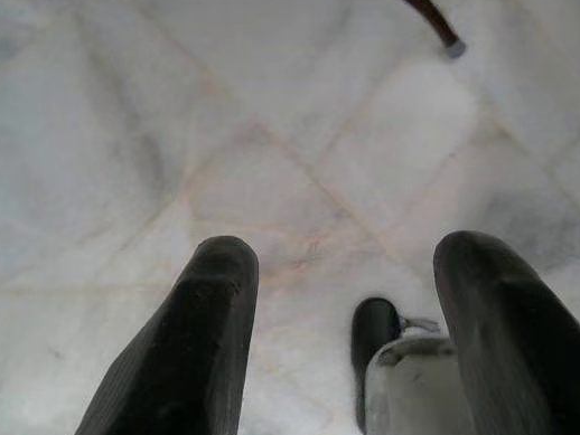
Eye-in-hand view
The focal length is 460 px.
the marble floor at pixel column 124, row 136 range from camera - 0.67 m
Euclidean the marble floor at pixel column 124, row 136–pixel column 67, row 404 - 0.38 m
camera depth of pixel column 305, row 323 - 0.63 m
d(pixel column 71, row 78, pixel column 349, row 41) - 0.41 m
